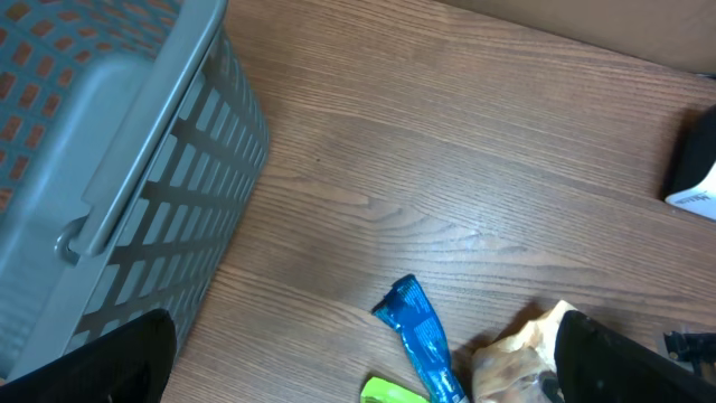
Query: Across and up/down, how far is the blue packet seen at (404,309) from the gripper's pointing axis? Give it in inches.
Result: 1.9 inches to the right, then 7.8 inches down
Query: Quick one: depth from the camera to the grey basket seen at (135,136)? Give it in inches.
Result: ~5.6 inches
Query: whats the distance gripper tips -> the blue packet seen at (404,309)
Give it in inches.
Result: ~11.9 inches
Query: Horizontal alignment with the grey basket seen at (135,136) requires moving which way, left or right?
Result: Left
